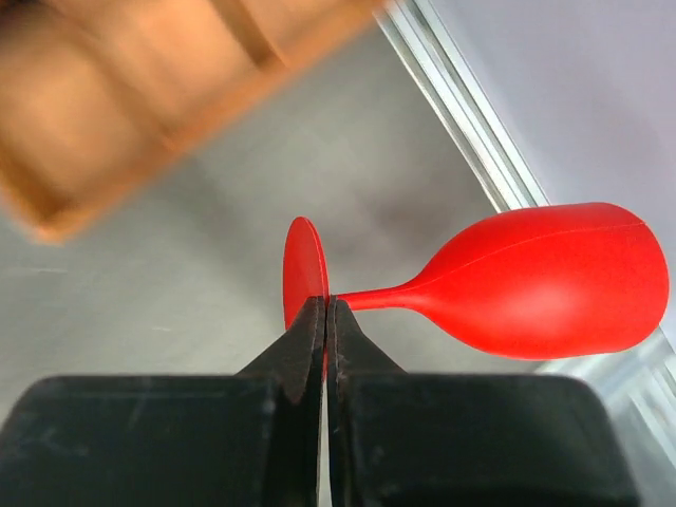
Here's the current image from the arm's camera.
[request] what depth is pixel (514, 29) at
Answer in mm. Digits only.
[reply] 272
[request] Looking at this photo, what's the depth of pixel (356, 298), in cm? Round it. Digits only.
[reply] 17
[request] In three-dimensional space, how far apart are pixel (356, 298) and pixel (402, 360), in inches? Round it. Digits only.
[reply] 8
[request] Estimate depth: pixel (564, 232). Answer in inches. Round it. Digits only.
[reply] 7
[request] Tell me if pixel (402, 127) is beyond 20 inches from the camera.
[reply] No
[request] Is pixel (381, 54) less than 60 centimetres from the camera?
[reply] Yes
